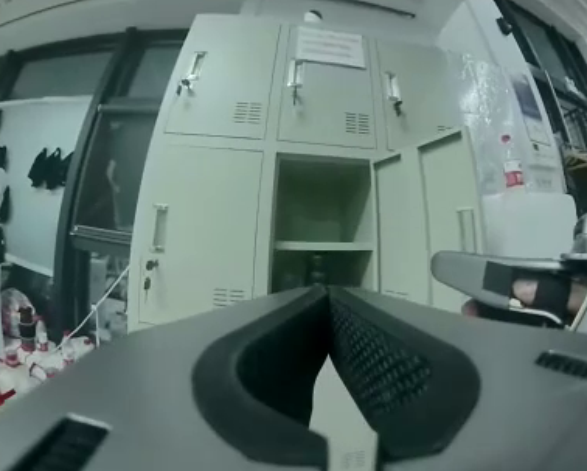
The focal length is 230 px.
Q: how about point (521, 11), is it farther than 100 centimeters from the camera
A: Yes.
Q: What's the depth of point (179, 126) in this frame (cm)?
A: 54.2
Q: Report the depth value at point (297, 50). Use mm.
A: 563
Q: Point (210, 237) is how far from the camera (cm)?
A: 54.2
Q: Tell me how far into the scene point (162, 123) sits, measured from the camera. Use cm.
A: 54.0
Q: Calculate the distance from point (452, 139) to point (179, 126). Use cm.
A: 64.4
